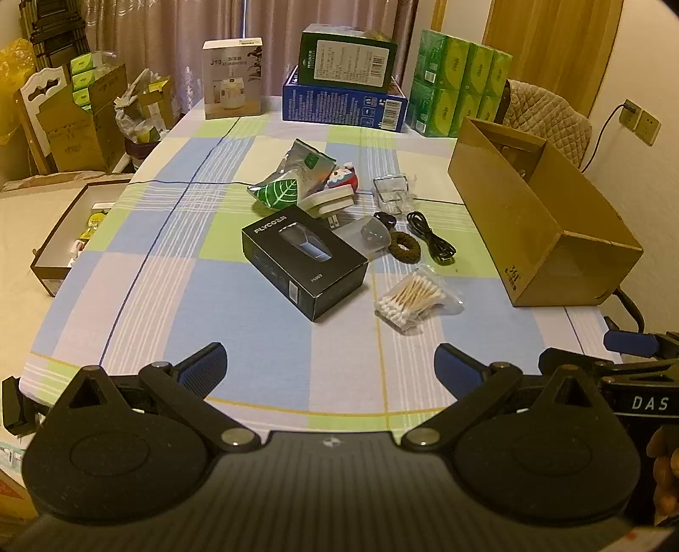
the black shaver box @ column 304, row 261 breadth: 8.9 cm.
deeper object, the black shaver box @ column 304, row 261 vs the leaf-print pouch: The leaf-print pouch.
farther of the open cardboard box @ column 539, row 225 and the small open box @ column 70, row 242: The small open box.
